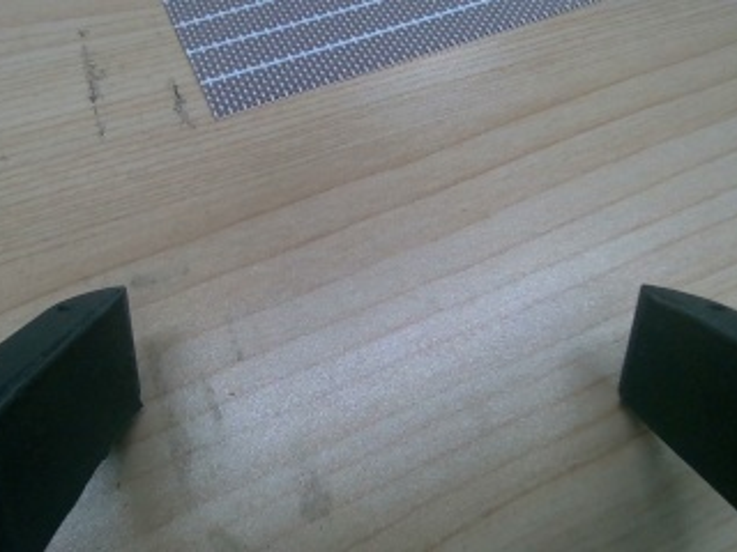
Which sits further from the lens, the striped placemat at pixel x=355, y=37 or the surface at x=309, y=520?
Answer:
the striped placemat at pixel x=355, y=37
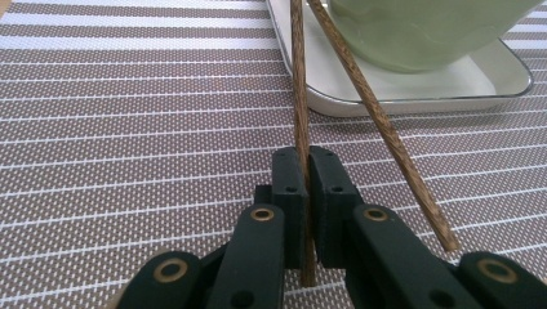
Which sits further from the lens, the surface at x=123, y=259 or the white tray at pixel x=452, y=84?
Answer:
the white tray at pixel x=452, y=84
